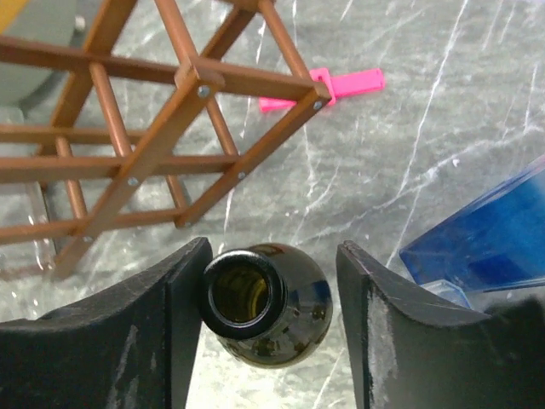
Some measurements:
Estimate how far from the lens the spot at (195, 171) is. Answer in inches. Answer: 13.0in.
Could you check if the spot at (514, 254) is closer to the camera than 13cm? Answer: No.
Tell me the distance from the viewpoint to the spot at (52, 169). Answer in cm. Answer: 24.9cm.
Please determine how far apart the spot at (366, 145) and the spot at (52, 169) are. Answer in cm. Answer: 32.8cm.
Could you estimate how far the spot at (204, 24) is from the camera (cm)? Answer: 51.4cm.
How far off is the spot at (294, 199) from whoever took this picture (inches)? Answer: 17.0in.
